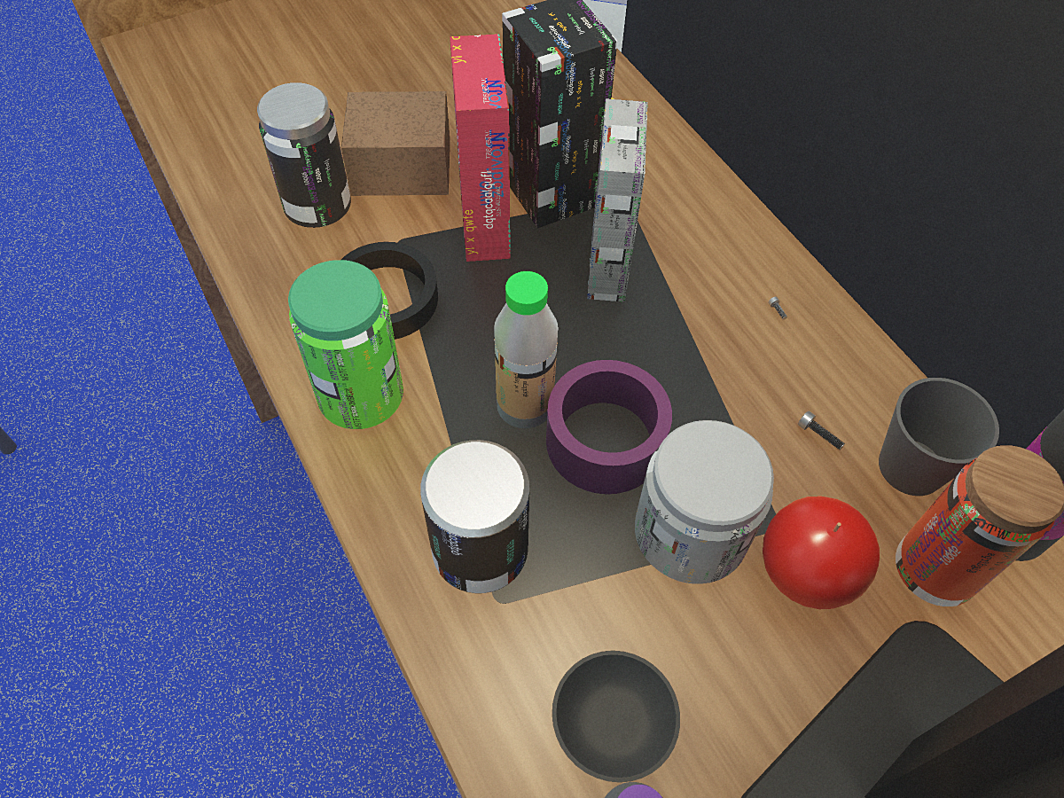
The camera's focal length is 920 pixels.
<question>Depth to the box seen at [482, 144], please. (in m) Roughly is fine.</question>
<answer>0.75</answer>
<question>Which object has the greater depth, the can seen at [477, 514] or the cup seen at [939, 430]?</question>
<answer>cup</answer>
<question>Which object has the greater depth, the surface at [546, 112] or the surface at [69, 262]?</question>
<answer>surface at [69, 262]</answer>
